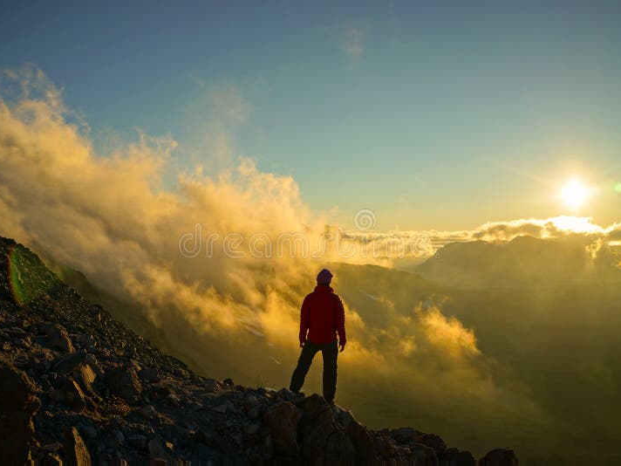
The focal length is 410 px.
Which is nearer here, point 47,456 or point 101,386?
point 47,456

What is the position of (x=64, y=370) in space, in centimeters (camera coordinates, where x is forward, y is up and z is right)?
(791, -267, -476)

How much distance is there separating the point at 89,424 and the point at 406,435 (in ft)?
29.6

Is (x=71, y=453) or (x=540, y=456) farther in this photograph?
(x=540, y=456)

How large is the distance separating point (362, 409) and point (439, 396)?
30530 millimetres

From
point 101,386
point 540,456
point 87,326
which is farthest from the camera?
point 540,456

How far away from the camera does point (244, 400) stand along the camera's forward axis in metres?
9.62

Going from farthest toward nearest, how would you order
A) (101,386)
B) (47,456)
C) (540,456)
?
1. (540,456)
2. (101,386)
3. (47,456)

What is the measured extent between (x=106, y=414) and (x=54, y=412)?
98 centimetres

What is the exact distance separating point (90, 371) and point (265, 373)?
34336 millimetres

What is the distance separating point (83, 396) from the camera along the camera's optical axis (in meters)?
7.41

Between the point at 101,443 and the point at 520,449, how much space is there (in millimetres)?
53893

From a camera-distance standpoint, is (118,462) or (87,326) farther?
(87,326)

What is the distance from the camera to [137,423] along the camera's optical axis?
7.66 meters

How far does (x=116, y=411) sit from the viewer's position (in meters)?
7.74

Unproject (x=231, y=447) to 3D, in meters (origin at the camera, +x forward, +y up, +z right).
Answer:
(8.40, -4.41, -1.63)

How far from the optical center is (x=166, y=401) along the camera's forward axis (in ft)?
29.3

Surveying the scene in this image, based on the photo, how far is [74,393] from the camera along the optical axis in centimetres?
728

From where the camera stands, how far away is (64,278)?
30.3 metres

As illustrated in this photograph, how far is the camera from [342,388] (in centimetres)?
5527

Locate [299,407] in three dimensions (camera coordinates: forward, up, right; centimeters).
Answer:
(988, -424, -26)

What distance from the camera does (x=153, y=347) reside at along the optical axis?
22.3 m

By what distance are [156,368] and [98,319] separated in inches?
396
